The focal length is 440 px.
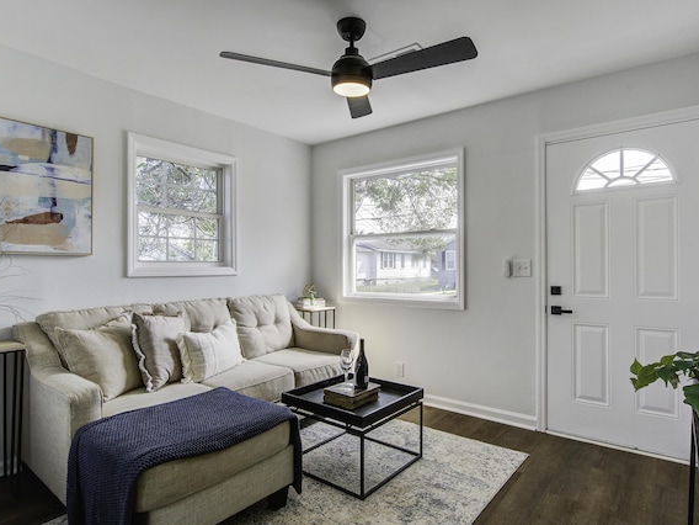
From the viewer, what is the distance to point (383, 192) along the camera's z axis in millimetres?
4183

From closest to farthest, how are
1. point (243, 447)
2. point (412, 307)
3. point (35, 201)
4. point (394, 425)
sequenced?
point (243, 447) < point (35, 201) < point (394, 425) < point (412, 307)

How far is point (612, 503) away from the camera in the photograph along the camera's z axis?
2168 millimetres

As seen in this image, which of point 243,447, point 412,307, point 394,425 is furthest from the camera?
point 412,307

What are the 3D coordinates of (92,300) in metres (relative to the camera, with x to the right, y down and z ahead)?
(-1.72, 0.25, 2.98)

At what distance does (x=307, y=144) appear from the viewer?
4579mm

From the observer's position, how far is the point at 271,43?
251cm

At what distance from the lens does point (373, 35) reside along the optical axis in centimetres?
240

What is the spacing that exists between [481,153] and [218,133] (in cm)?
220

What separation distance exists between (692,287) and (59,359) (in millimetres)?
3714

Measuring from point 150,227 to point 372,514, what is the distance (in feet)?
8.45

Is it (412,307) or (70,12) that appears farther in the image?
(412,307)

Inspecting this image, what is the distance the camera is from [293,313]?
13.2ft

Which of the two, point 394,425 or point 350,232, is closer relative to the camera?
point 394,425

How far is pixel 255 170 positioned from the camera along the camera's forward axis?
13.3 feet

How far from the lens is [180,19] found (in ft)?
7.48

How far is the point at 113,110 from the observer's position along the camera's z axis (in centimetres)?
308

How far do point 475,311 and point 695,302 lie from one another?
1411mm

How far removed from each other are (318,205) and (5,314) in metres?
2.74

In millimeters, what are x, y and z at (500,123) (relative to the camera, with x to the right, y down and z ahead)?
(1163, -1067, 3320)

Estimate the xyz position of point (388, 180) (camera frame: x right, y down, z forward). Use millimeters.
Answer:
(373, -781, 4142)

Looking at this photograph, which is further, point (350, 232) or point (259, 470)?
point (350, 232)

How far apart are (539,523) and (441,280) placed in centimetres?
203
